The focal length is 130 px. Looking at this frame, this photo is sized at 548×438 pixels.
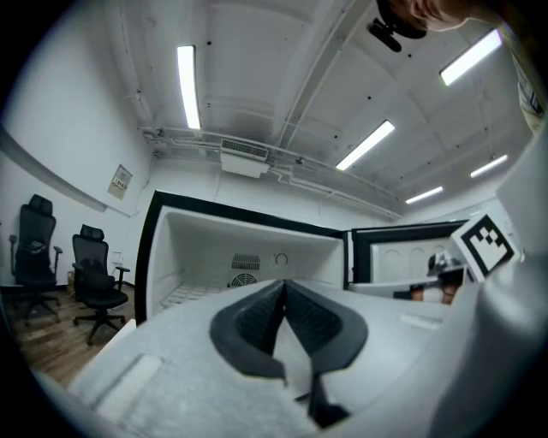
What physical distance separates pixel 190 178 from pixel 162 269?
9.996ft

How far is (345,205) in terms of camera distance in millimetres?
3586

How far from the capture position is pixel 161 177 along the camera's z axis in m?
2.273

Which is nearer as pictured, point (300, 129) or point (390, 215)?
point (300, 129)

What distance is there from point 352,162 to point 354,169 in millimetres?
1406

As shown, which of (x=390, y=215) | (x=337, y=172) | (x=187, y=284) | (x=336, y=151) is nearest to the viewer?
(x=187, y=284)

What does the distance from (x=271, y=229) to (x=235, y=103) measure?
2531mm

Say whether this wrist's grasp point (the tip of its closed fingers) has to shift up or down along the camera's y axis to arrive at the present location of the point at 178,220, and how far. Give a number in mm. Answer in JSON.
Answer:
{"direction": "up", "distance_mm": 50}

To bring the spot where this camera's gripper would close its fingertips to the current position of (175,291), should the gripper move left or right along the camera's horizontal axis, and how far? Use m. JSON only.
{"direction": "left", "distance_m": 0.234}

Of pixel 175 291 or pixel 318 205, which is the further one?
pixel 318 205

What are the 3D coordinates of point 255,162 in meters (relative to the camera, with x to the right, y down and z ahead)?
(-0.407, -1.066, 2.363)

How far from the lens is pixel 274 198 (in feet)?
9.733

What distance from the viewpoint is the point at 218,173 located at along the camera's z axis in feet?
8.876

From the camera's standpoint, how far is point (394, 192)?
3.672 m

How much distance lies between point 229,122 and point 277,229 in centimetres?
275.5

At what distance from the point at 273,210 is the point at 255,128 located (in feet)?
5.707

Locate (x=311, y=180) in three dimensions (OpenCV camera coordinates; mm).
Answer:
(839, -905, 3018)

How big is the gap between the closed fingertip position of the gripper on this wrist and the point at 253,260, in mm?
306

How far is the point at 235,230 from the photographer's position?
240mm

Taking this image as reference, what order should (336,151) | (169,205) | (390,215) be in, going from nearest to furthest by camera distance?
(169,205) → (336,151) → (390,215)

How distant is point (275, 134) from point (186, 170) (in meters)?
2.109

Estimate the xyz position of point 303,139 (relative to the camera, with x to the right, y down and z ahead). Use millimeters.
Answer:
(575, -1702, 2494)

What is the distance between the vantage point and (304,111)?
1729 mm

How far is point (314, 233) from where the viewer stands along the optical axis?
0.262 meters

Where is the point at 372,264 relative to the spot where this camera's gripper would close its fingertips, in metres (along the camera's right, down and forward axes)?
(0.193, 0.046, 0.119)

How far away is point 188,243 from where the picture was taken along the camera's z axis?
301mm

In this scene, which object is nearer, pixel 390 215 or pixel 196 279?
pixel 196 279
